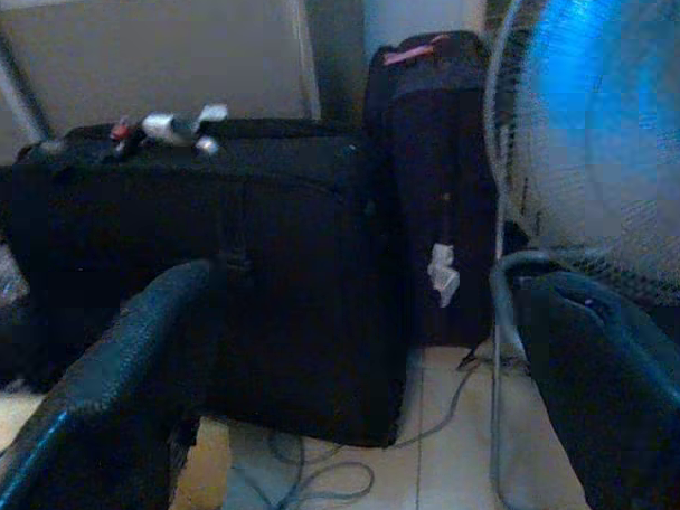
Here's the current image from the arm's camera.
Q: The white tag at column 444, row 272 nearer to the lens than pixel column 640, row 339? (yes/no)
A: no
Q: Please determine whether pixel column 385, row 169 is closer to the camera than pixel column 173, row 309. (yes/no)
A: no
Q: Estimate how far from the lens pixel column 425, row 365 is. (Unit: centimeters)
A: 108.4 centimetres
